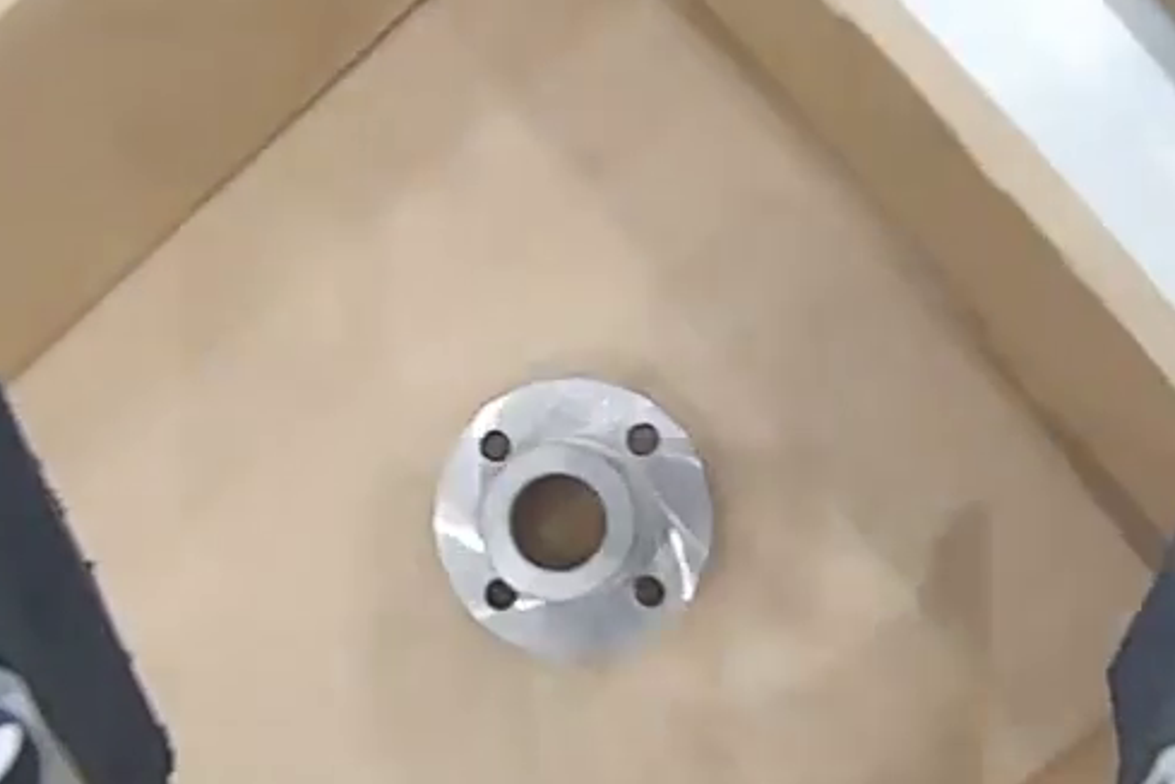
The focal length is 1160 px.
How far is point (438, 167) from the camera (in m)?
0.24
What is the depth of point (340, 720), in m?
0.24
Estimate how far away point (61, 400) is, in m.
0.26
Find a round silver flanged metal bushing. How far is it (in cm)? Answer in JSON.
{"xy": [573, 520], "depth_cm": 22.9}
